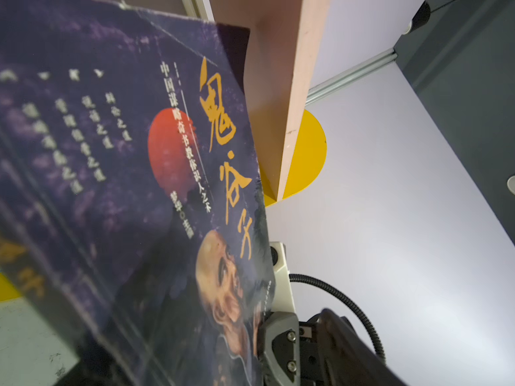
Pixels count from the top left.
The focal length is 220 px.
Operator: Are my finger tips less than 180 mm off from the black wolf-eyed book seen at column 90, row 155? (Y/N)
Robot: Y
